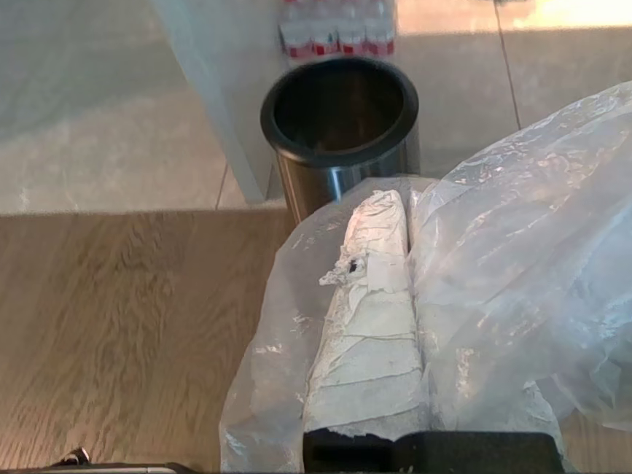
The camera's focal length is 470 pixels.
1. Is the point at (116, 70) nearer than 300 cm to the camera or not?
yes
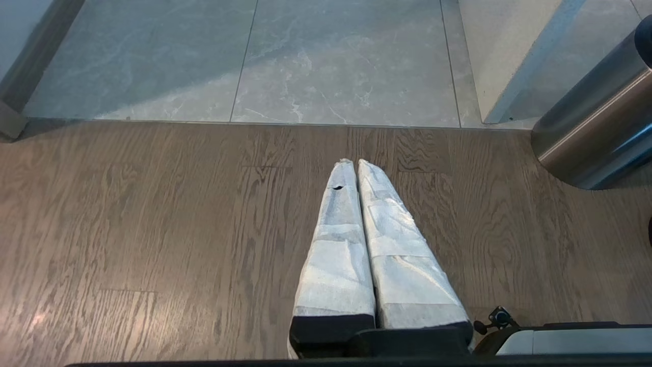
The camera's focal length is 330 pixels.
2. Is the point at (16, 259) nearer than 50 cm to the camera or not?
no
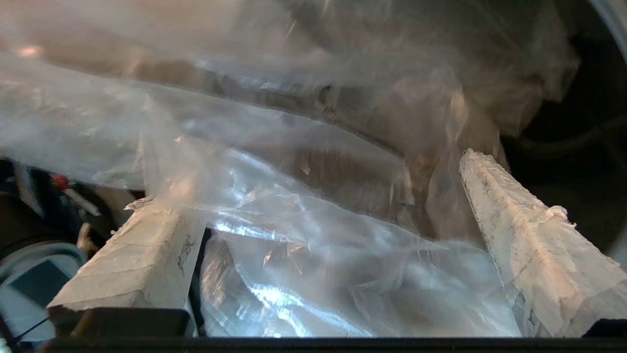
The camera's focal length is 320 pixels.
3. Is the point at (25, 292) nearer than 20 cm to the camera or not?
no
